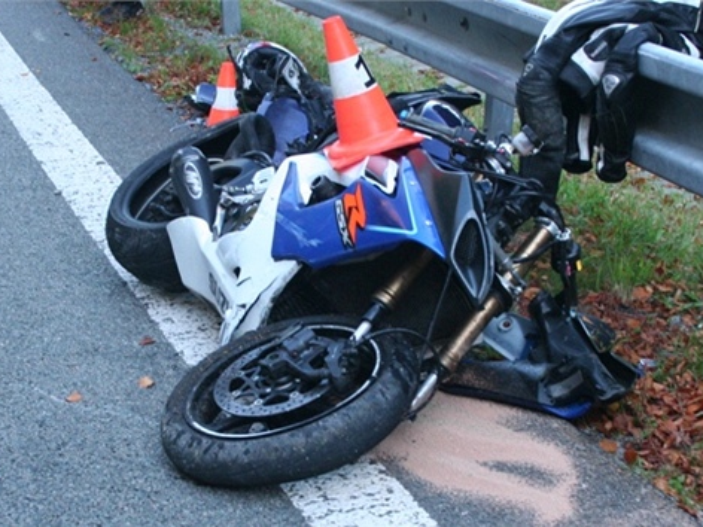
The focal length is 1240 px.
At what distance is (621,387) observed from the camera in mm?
3788

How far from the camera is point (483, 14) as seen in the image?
521 cm

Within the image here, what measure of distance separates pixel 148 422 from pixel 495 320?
1159 mm

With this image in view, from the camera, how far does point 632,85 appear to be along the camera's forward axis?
412cm

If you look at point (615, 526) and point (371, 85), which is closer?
point (615, 526)

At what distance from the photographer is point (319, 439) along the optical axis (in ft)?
11.1

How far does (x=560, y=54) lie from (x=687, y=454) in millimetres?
1379

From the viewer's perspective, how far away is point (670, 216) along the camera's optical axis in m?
5.69

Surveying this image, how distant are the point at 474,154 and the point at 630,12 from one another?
762mm

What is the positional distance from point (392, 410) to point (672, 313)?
1533mm

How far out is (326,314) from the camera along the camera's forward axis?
13.0 feet

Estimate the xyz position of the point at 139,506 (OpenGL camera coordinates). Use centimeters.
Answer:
(-57, -66, -335)

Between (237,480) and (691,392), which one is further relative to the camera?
(691,392)

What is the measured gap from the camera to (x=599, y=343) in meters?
3.96

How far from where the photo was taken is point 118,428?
3763mm

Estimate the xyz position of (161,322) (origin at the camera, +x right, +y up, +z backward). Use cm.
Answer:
(-69, -21, -453)

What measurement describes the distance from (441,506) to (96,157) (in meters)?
3.35

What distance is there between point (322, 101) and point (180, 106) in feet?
5.49

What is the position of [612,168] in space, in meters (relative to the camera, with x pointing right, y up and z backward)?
(0.90, 0.33, -4.28)

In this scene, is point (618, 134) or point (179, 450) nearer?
point (179, 450)

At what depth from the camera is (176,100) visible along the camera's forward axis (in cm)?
716
